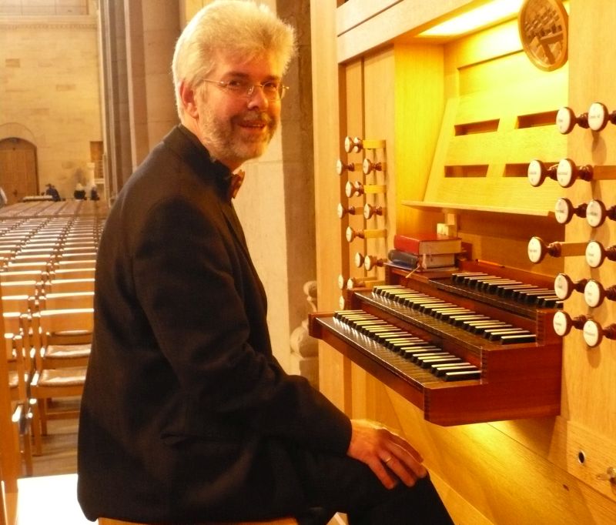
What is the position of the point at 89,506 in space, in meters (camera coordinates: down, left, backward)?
(0.52, 0.46, -1.82)

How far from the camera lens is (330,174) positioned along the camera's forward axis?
365 centimetres

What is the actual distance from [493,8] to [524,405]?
1.13 m

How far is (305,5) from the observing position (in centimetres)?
469

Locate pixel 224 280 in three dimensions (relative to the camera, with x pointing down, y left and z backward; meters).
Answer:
(0.04, 0.17, -1.71)

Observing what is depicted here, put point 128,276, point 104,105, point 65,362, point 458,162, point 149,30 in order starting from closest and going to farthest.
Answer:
point 128,276, point 458,162, point 65,362, point 149,30, point 104,105

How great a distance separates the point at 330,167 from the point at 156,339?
203 cm

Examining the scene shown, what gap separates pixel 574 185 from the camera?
6.36 feet

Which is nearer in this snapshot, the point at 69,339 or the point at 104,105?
the point at 69,339

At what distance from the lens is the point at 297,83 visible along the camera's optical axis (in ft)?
15.6

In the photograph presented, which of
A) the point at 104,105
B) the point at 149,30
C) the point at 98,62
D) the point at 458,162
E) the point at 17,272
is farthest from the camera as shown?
the point at 98,62

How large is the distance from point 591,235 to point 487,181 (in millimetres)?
754

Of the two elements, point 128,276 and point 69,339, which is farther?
point 69,339

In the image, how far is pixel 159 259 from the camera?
168cm

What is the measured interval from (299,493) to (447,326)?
0.69 meters

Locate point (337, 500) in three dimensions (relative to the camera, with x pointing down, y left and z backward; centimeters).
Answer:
(50, -6, -179)

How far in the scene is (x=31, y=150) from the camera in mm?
31328

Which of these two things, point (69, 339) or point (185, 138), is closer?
point (185, 138)

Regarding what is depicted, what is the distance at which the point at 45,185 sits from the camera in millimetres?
31578

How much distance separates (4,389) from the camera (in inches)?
97.3

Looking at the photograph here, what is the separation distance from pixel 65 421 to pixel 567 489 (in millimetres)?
4287

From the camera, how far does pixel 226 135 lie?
190 cm

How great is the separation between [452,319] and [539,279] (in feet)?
0.85
